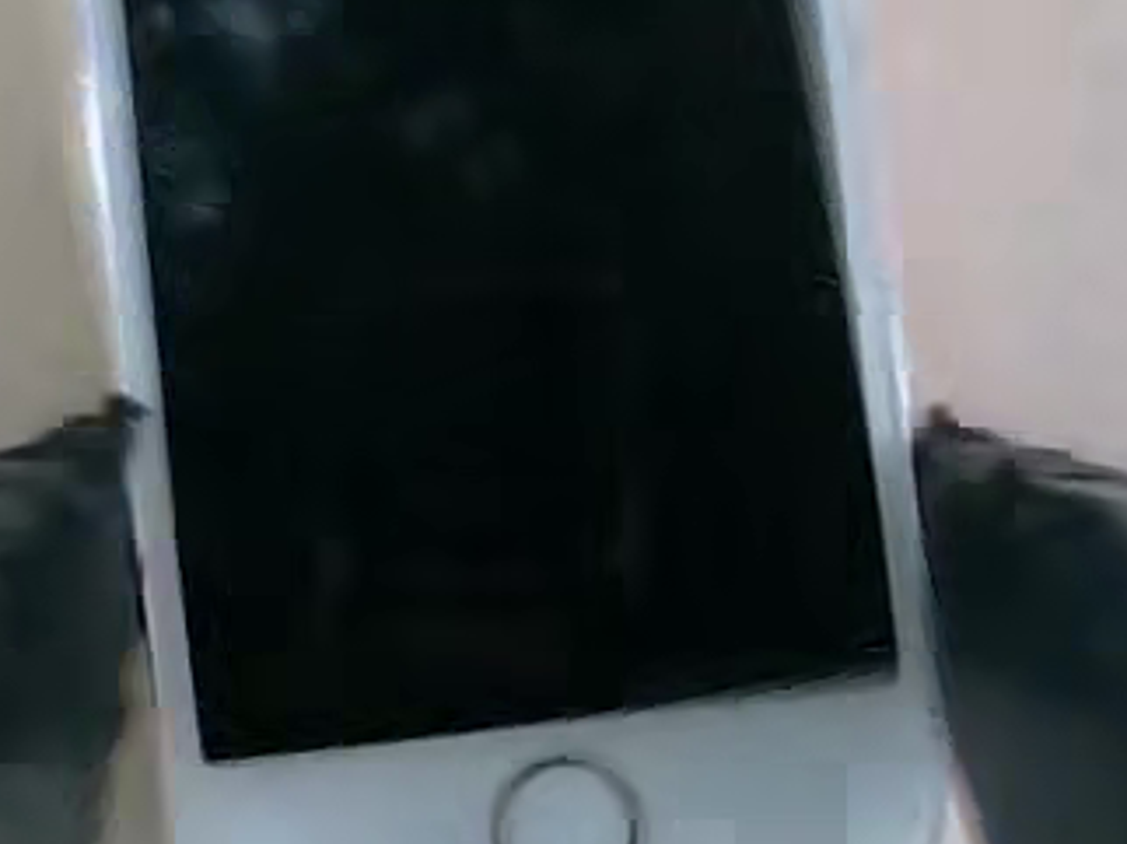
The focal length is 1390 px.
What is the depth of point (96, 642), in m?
0.09
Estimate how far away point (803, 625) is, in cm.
9.2
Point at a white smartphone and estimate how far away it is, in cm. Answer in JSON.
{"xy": [691, 649], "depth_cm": 9.2}
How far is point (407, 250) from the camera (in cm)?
9.6
